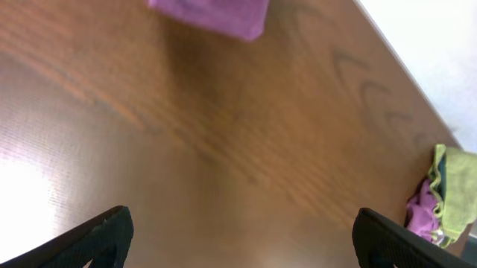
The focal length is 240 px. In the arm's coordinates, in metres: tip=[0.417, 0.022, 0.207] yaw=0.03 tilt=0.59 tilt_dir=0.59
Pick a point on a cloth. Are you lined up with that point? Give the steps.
Cloth: at (212, 13)
Going straight down, the gripper lands at: (148, 137)
Error right in the picture ~ 0.074 m
Error up in the picture ~ 0.142 m
Picture right, in the arm's axes = (cos(yaw), sin(yaw)) = (cos(0.03), sin(0.03)) = (1.000, 0.030)
Picture up, in the arm's axes = (-sin(yaw), cos(yaw)) = (-0.030, 1.000)
Move = error right * picture right + error up * picture up = 0.074 * (1.000, 0.030) + 0.142 * (-0.030, 1.000) = (0.070, 0.144) m
Goal = tip + move = (0.417, 0.022) + (0.070, 0.144) = (0.487, 0.166) m
Distance to move = sqrt(0.070**2 + 0.144**2) = 0.160 m
Lined up (within 0.02 m)? 0.160 >= 0.02, so no
